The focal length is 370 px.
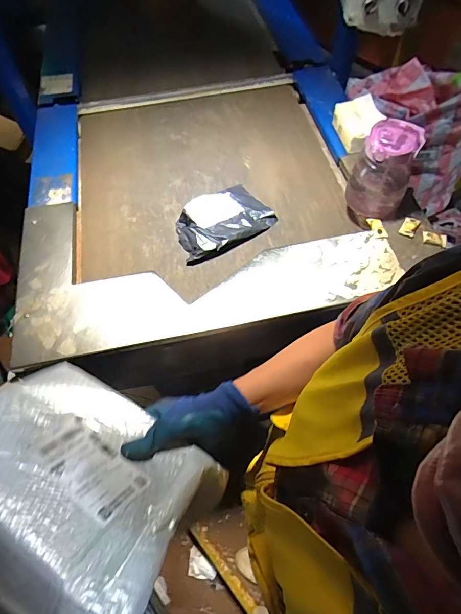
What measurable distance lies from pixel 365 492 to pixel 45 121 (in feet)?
3.69

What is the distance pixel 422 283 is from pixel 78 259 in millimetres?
705

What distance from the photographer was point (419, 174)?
1.54 metres

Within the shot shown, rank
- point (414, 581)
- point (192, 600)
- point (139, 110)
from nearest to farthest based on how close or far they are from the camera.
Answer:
point (414, 581) < point (139, 110) < point (192, 600)

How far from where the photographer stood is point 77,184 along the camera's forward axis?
89.3cm

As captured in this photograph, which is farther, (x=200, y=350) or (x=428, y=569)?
(x=200, y=350)

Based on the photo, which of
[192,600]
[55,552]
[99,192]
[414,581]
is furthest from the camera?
[192,600]

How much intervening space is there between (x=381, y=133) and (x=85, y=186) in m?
0.66

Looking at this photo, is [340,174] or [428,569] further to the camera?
[340,174]

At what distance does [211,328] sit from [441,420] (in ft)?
1.66

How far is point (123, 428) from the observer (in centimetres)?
47.7

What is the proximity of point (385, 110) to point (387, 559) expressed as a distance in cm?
180.1

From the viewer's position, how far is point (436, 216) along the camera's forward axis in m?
1.85

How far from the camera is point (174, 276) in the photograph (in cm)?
76.4

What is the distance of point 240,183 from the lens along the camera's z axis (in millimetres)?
910

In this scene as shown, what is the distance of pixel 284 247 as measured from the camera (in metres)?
0.77

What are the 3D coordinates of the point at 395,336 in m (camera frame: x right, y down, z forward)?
(0.130, 0.023, 0.294)

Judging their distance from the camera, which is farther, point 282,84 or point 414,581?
point 282,84

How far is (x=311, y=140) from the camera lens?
99.7 centimetres

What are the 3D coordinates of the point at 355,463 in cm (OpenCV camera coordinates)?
(9.4, 11.8, 28.1)

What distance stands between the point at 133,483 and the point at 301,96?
1105 millimetres

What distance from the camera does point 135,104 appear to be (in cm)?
106.9

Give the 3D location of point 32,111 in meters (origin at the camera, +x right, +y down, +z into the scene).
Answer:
(-0.525, -0.519, 0.993)
